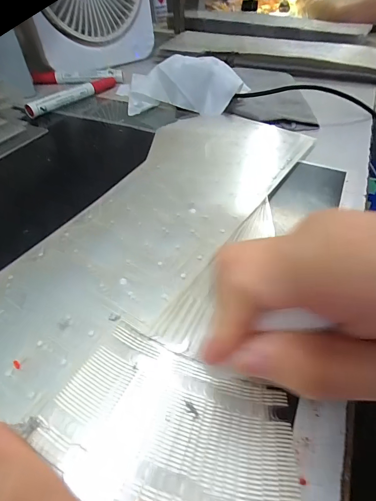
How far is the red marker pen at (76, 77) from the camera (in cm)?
44.6
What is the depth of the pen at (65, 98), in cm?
40.2
